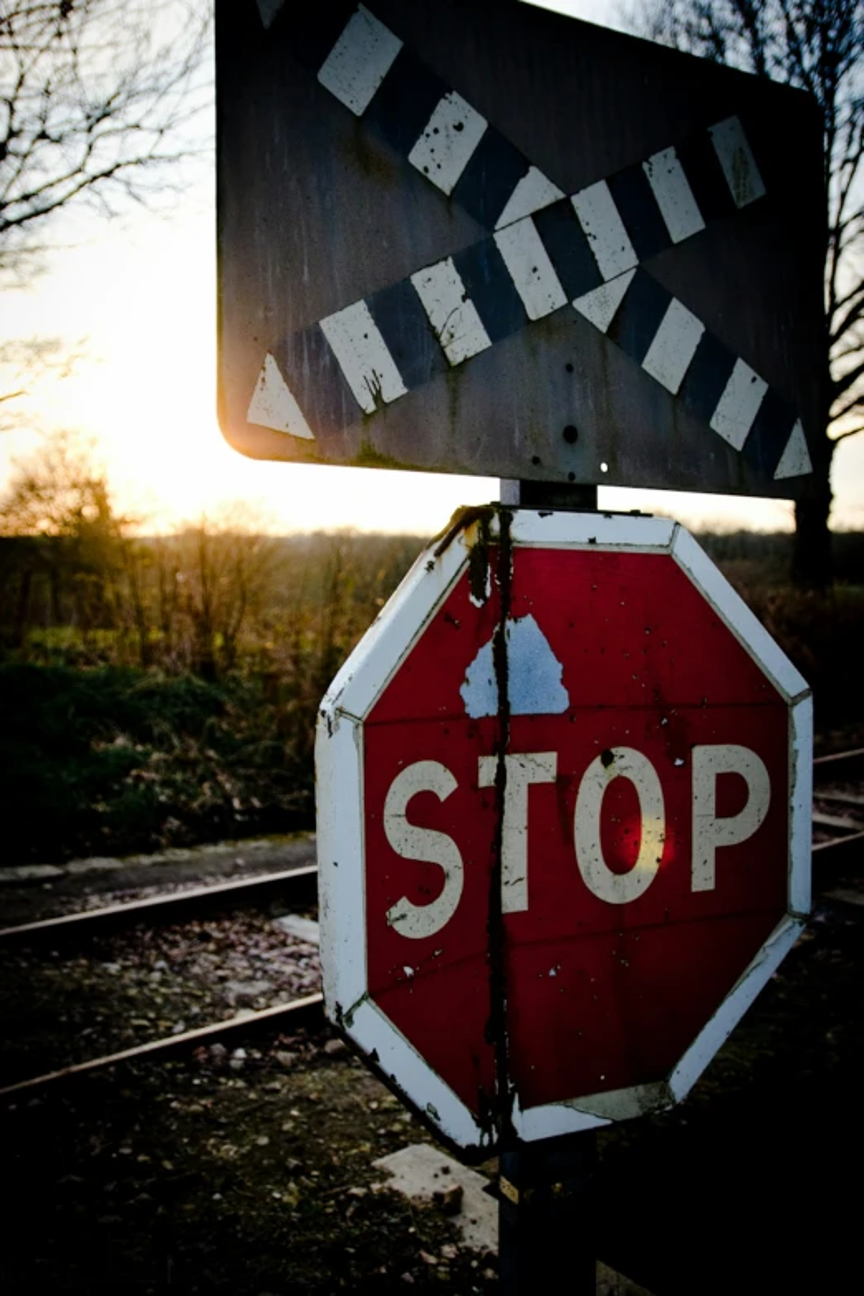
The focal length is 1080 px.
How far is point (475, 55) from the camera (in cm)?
121.9
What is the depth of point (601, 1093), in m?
1.108
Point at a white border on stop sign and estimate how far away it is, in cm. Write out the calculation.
Location: (351, 821)
Edges: (456, 1144), (585, 513)
Apparent size = sqrt((585 - 456)**2 + (1144 - 513)**2) = 644 px
Physical size ~ 61.0 cm
Distance from the camera = focal length * physical size / apparent size = 1080 * 61.0 / 644 = 102.3 cm
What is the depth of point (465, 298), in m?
1.210
